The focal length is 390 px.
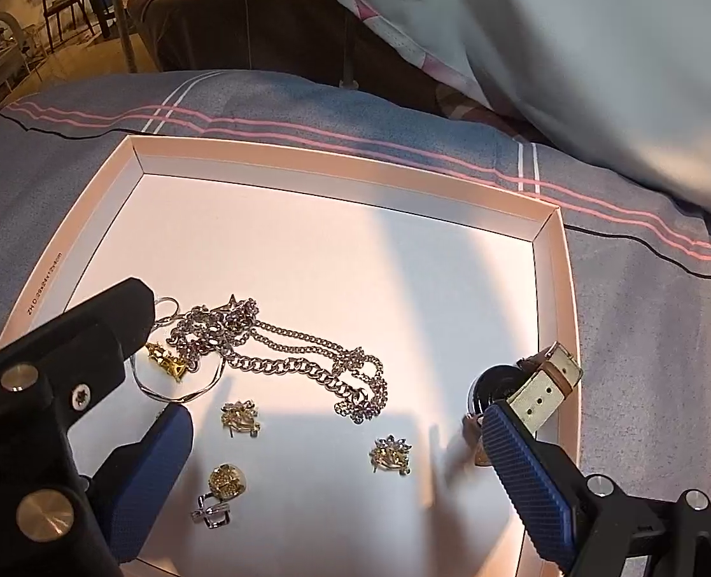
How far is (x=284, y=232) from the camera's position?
237mm

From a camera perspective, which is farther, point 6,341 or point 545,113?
point 545,113

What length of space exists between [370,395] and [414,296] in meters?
0.063

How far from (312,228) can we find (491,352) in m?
0.130

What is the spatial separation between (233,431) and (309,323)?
7.0 centimetres

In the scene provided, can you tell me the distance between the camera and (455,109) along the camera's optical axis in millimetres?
437

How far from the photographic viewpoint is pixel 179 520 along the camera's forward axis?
149mm

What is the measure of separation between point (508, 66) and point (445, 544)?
0.395m

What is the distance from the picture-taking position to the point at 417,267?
231mm

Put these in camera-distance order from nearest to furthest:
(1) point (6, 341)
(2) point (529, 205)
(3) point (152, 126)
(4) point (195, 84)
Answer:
(1) point (6, 341), (2) point (529, 205), (3) point (152, 126), (4) point (195, 84)

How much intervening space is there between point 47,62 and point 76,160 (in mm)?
3457

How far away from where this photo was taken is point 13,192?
0.255m

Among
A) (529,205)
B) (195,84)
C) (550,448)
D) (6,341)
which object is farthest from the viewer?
(195,84)

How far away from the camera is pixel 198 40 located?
0.840m

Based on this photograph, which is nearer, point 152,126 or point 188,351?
point 188,351

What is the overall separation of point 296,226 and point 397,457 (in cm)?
14.7

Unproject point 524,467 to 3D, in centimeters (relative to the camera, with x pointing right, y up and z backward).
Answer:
(4.3, -4.5, -8.5)

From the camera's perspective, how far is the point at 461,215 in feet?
0.802

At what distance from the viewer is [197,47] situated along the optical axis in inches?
33.81

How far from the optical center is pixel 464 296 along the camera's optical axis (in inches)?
8.80

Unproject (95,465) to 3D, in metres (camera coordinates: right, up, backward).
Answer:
(-0.135, -0.093, -0.155)

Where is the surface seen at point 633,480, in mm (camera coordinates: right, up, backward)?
(167, -112, -167)

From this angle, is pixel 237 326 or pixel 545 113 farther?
pixel 545 113
